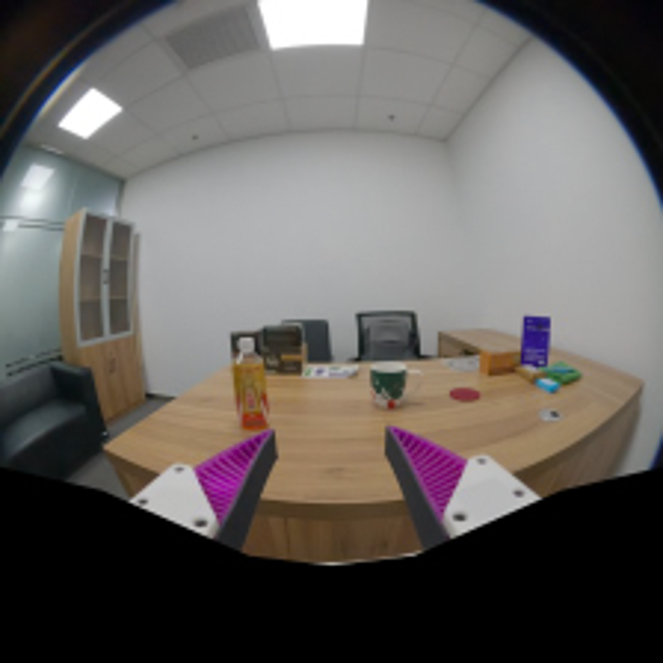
What is the distance between the camera and the upright purple box seen at (x=537, y=344)? Report lengths in m. ~0.71 m.
What is the distance between the camera and the orange label seen at (x=250, y=386)? Report lengths in m. ~0.47 m.
What is the distance between the camera and the spot at pixel (x=480, y=217)? Report lengths in m. ~1.65 m.
